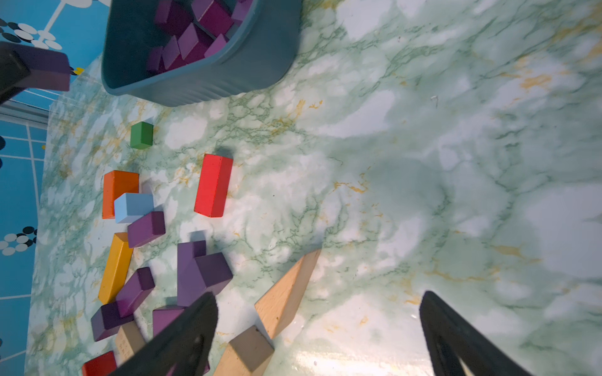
- If the items were numbered upward starting from the bottom of the picture, which of the purple cube at pixel (195, 41) or the purple brick at pixel (147, 229) gets the larger number?
- the purple cube
- If the purple cube at pixel (195, 41) were moved across to the opposite side of the gripper, which way would it go in the image, right or left?
- right
